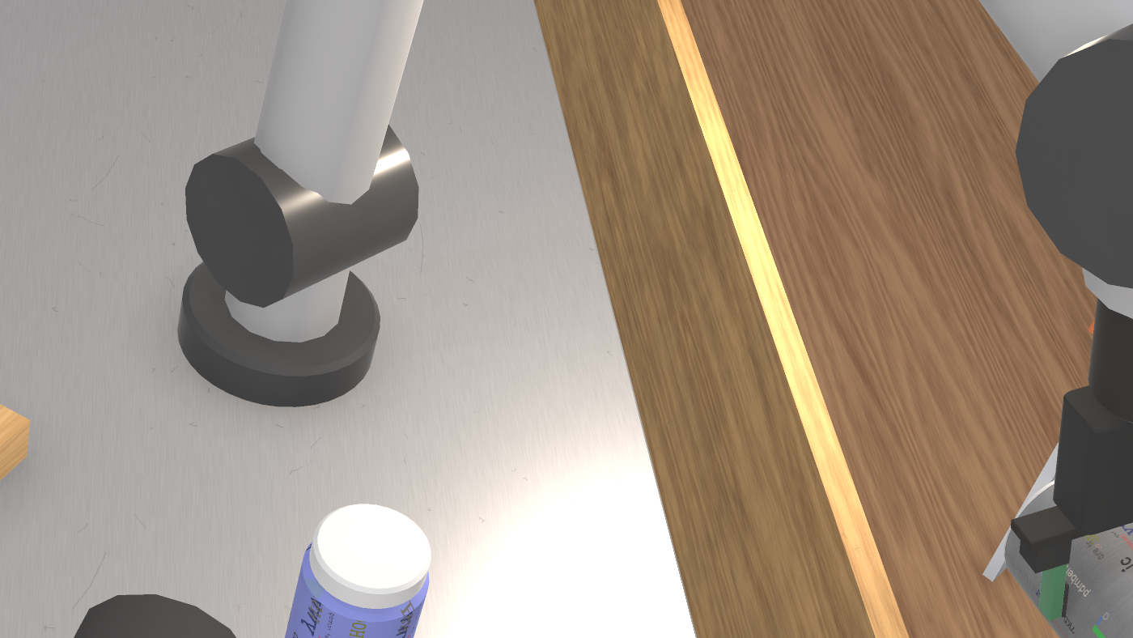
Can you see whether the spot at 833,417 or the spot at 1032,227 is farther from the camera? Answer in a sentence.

The spot at 1032,227 sits farther back.

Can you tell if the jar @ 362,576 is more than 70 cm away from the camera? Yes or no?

Yes.

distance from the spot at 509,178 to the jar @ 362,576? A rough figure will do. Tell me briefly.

Looks like 57 cm.

